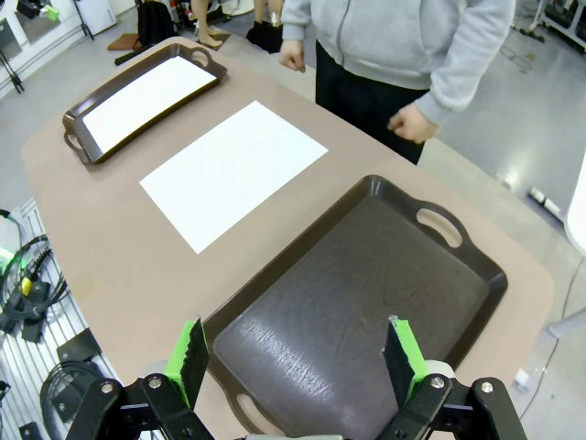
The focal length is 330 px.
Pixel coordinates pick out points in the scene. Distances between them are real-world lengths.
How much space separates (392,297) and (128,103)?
726mm

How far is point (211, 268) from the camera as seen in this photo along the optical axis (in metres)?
0.492

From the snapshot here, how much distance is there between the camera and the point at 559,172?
1.669 meters

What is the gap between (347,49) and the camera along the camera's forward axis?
2.094ft

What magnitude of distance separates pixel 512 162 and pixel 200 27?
2317mm

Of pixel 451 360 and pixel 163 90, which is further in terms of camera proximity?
pixel 163 90

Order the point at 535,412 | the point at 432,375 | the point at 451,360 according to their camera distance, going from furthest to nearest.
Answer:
1. the point at 535,412
2. the point at 451,360
3. the point at 432,375

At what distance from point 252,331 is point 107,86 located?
74.3 centimetres

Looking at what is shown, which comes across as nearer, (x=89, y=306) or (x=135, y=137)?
(x=89, y=306)

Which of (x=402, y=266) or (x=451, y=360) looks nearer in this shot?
(x=451, y=360)

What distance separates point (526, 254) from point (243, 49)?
8.283ft

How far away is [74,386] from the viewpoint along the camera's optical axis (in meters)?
0.513

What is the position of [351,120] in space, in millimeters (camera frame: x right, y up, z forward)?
(151, 282, 840)

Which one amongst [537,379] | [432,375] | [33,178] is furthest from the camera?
[537,379]

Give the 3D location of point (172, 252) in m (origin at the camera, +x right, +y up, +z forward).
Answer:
(-0.195, -0.040, 0.508)

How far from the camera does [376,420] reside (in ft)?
1.204

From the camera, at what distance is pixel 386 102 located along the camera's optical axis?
73.0 centimetres

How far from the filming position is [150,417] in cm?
8.7

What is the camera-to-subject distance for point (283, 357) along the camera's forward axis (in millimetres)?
416

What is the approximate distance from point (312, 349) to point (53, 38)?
13.107ft

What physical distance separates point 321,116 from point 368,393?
505mm

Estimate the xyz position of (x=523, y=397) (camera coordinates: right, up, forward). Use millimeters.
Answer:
(1011, -749, 1073)

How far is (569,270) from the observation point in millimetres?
1349
